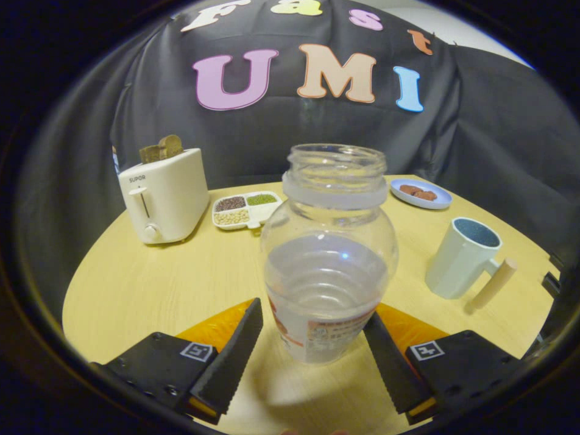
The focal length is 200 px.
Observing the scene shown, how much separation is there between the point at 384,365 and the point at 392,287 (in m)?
0.186

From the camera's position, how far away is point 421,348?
2.15 inches

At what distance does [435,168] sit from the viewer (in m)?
0.862

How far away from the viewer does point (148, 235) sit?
0.289m

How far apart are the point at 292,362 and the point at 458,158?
133.9cm

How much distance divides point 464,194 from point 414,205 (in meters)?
0.802

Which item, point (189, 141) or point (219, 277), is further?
point (189, 141)

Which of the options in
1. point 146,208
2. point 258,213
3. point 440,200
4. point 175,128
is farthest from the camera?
point 175,128

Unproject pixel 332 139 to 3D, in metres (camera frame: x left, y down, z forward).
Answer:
(-0.158, -0.353, 0.713)

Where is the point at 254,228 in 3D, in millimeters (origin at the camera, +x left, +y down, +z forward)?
(66, 24, 369)

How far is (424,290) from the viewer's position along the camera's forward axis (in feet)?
0.703

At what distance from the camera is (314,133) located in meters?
0.691

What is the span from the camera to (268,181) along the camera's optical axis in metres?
0.759

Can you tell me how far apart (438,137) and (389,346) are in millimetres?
1188

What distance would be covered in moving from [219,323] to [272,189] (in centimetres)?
48.6

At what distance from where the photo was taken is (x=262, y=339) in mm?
173

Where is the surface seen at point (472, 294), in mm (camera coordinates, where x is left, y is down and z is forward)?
(-266, 131, 179)

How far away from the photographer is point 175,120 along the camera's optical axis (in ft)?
1.823

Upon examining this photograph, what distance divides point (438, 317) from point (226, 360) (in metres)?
0.247

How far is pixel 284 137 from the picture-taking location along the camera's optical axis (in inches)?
26.77

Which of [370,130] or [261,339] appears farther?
[370,130]

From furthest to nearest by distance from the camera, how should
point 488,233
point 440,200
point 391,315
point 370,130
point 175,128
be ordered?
1. point 370,130
2. point 175,128
3. point 440,200
4. point 488,233
5. point 391,315
